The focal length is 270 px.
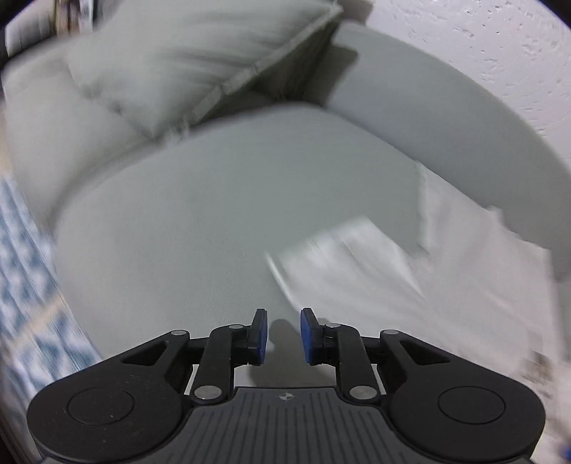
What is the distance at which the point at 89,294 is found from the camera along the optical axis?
0.16m

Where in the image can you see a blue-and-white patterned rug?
(21, 286)

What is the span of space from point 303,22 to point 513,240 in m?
0.58

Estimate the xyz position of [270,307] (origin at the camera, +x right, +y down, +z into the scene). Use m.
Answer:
(-0.015, 0.041, 0.194)

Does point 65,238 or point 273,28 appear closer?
point 65,238

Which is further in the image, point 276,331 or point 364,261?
point 364,261

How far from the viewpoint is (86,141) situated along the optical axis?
0.29 m

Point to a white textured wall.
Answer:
(500, 54)

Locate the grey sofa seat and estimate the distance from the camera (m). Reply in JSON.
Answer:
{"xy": [214, 214], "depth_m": 0.246}

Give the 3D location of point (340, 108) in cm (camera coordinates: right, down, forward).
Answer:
(11.0, -31.3, 51.6)

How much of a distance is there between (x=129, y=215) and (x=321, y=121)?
14.83 inches

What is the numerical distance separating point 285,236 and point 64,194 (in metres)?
0.26

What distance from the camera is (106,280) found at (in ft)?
0.57

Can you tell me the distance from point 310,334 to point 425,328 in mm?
158

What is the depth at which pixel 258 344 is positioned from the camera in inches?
3.76

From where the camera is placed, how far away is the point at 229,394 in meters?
0.06

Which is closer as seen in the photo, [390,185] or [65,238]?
[65,238]

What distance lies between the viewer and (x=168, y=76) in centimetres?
31.3

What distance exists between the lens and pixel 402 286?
0.24 m

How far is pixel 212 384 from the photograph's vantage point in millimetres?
63
